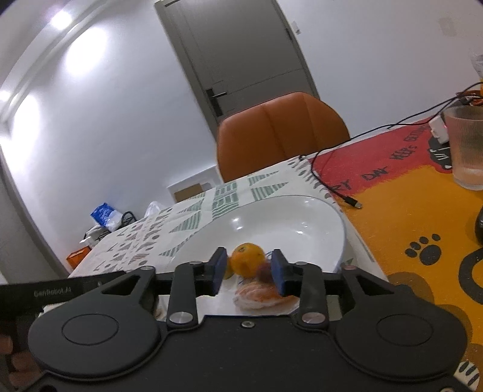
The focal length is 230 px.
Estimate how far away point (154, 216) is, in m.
0.596
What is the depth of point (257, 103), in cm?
160.2
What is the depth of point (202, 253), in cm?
28.8
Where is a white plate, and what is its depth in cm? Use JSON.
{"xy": [302, 226], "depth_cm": 26.1}
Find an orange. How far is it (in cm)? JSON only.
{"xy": [247, 257], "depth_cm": 22.1}
